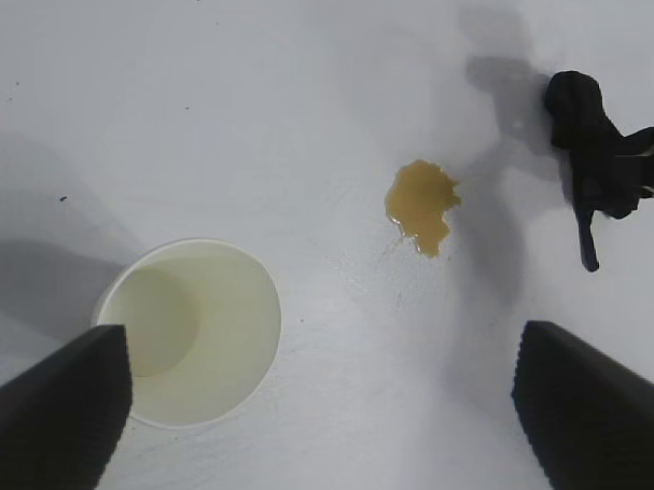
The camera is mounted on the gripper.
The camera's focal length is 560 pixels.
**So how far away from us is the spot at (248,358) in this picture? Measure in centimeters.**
22.6 cm.

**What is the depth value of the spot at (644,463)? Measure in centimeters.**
8.1 cm.

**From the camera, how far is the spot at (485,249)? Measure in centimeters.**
38.3 cm.

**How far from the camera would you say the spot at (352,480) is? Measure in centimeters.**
31.5 cm.

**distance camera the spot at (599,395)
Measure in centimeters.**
9.3 cm.

